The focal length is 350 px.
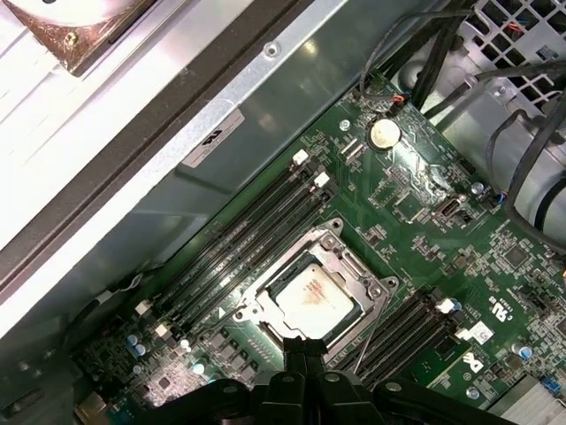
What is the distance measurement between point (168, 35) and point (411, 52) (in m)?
0.190

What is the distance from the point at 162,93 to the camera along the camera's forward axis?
0.099 m

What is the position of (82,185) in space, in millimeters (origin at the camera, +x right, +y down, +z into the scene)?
(-58, -9, 101)

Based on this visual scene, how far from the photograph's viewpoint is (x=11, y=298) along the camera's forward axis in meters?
0.103

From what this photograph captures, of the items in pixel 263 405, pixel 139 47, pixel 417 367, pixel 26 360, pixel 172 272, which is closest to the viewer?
pixel 263 405

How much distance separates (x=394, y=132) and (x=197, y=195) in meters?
0.141

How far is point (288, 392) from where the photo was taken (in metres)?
0.097

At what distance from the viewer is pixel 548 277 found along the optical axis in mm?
236

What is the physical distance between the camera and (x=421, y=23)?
24.9 cm

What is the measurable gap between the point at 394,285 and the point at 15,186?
0.310m

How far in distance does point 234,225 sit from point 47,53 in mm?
215

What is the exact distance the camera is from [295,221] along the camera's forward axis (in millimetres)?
242

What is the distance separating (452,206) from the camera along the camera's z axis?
0.228m

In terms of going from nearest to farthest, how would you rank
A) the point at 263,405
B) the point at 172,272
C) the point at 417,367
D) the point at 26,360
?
1. the point at 263,405
2. the point at 26,360
3. the point at 417,367
4. the point at 172,272

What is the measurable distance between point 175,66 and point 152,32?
34 millimetres

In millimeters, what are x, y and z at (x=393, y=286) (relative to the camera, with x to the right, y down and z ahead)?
(77, 48, 243)

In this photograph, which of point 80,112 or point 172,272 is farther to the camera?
point 80,112

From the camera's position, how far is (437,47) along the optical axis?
0.816 feet

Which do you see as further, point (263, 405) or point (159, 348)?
point (159, 348)

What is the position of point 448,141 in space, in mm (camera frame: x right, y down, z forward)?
(115, -53, 242)

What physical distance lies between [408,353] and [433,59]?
208mm

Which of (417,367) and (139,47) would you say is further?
(139,47)

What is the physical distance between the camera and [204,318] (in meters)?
0.250
